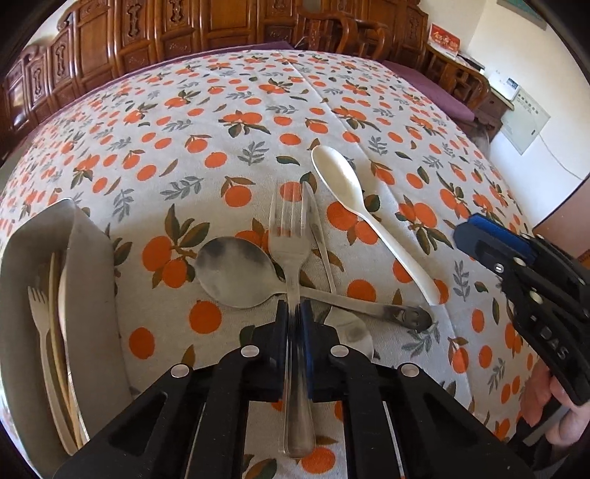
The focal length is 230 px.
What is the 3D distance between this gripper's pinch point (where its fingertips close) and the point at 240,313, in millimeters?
33

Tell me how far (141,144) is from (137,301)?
7.06 inches

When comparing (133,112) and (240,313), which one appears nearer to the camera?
(240,313)

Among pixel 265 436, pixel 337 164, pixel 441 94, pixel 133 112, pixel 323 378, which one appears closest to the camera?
pixel 323 378

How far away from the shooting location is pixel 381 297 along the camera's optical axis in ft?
0.48

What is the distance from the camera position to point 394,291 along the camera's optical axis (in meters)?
0.15

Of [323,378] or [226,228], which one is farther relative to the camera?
[226,228]

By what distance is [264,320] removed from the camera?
0.13 meters

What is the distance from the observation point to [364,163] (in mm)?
205

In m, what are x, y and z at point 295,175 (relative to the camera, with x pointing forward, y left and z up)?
(0.185, 0.000, 0.064)

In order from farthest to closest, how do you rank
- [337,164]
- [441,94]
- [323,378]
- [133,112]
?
[441,94], [133,112], [337,164], [323,378]

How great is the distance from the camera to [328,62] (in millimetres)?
371

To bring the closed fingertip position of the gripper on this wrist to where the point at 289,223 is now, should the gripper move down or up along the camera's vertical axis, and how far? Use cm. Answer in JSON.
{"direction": "up", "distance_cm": 5.4}

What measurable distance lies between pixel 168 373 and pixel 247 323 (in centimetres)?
6.9

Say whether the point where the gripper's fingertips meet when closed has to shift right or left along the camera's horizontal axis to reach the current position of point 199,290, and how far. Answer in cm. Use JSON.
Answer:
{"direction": "left", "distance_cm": 6.0}

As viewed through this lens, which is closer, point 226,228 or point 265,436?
point 265,436

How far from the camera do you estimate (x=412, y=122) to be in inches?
10.79

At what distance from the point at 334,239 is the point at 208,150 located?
145 millimetres

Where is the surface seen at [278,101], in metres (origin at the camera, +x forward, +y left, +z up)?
(0.247, 0.021, 0.193)

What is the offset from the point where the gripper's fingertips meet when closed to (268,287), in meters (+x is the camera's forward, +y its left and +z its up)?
(0.008, 0.016, 0.012)

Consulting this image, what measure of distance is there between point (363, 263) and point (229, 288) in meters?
0.09

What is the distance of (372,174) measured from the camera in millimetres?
199

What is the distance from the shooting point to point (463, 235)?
0.371 feet

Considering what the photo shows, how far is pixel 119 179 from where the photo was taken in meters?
0.17

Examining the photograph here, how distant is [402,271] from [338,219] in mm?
62

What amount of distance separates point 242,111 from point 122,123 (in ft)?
0.60

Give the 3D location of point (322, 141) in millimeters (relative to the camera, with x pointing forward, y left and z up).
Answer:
(214, -28, 113)
